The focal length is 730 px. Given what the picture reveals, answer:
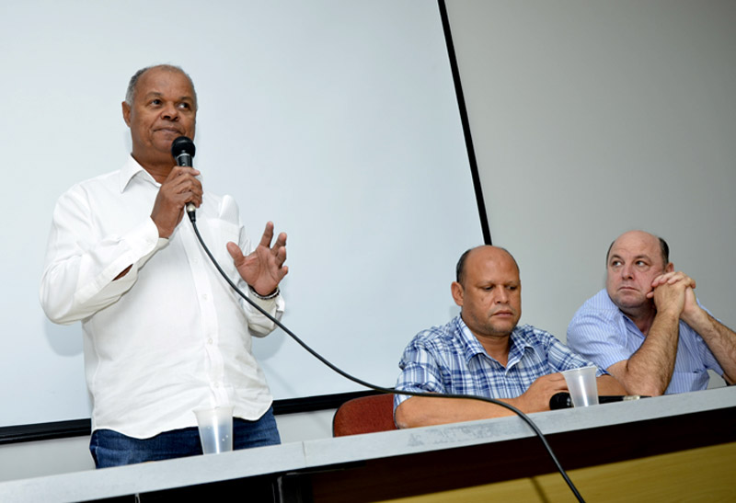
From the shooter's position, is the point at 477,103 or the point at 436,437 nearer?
the point at 436,437

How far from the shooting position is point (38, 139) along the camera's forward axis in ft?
6.84

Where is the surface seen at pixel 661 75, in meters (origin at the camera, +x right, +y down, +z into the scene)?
(1.33, -0.80, 3.31)

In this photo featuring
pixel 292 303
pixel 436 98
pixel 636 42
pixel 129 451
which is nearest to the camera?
pixel 129 451

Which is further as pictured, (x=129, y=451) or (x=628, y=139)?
(x=628, y=139)

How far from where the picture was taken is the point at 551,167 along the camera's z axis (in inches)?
117

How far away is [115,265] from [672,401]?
40.6 inches

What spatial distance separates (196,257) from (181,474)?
34.9 inches

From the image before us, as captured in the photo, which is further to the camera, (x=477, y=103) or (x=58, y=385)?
(x=477, y=103)

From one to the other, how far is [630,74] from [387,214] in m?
1.46

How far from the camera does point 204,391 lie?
4.92 feet

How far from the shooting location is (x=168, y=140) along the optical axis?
5.56 ft

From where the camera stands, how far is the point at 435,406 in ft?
5.27

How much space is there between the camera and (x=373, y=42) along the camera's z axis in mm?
2693

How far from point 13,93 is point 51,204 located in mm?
347

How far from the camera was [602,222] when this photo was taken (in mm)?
2982

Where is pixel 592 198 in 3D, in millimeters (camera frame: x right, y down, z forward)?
(920, -219, 3000)

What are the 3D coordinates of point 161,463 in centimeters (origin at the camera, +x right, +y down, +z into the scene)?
(-24, 24, 83)

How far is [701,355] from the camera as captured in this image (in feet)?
7.60

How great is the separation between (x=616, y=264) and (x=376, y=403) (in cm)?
98

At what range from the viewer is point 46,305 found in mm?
1464

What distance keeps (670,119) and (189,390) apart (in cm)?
262

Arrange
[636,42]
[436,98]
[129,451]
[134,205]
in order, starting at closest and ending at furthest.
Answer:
1. [129,451]
2. [134,205]
3. [436,98]
4. [636,42]
